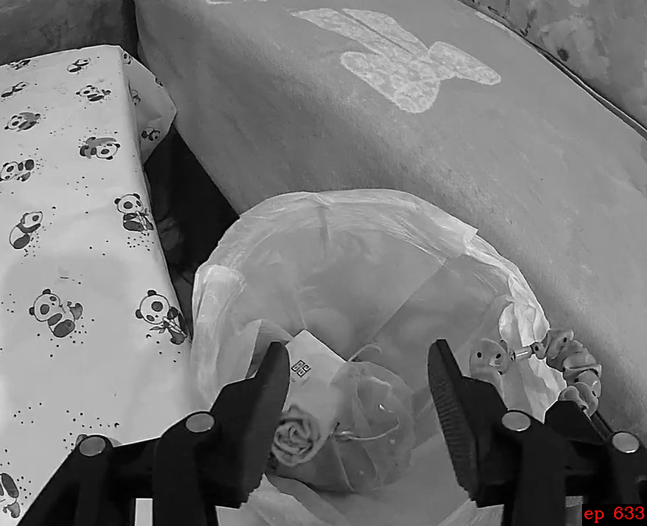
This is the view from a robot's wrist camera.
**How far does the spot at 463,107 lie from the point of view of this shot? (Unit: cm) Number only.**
37.4

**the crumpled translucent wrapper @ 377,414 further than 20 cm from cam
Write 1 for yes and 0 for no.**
1

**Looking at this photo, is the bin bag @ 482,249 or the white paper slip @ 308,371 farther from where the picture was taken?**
white paper slip

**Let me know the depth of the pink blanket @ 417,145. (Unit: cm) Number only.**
30.9

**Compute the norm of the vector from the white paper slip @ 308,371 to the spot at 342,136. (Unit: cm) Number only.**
22.6

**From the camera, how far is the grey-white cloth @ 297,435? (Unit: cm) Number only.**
31.9

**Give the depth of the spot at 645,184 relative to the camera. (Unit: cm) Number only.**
44.4

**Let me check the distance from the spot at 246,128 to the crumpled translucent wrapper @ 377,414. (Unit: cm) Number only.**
33.6

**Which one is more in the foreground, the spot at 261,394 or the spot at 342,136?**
spot at 261,394

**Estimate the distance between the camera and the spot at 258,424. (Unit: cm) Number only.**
8.8

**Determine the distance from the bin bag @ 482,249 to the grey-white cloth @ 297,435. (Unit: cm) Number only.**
22.8

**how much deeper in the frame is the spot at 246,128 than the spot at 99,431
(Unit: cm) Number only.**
25.8

